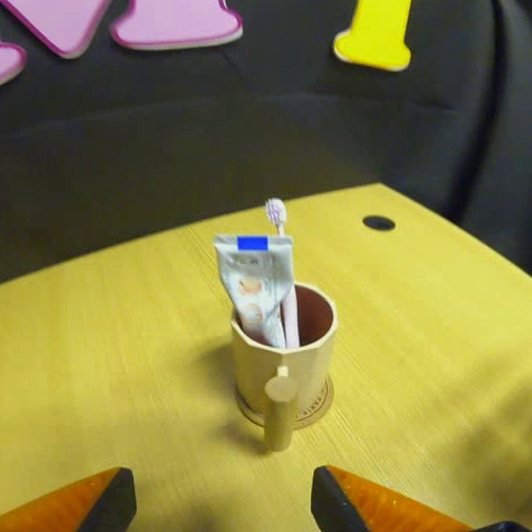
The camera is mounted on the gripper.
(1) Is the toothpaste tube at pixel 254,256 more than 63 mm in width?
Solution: no
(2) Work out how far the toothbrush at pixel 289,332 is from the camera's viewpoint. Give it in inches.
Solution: 9.3 in
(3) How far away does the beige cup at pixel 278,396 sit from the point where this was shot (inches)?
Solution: 8.2 in
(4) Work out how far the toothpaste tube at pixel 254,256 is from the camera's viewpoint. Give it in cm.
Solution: 20.4 cm
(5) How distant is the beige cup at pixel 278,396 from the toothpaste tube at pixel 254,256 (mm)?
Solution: 95 mm
